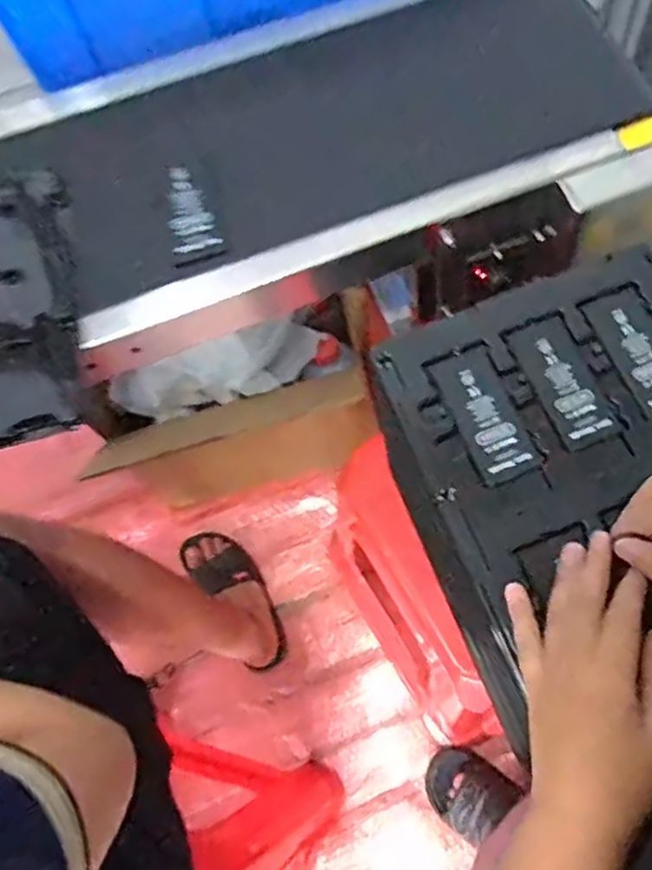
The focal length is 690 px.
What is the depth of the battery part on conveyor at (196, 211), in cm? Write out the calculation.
Edges: (183, 165), (200, 263)
Actual size ≈ 7.6 cm
Size in pixels = √((200 − 183)² + (263 − 165)²) = 99 px
Depth = focal length × actual size ÷ size in pixels = 690 × 7.6 ÷ 99 = 53.0 cm
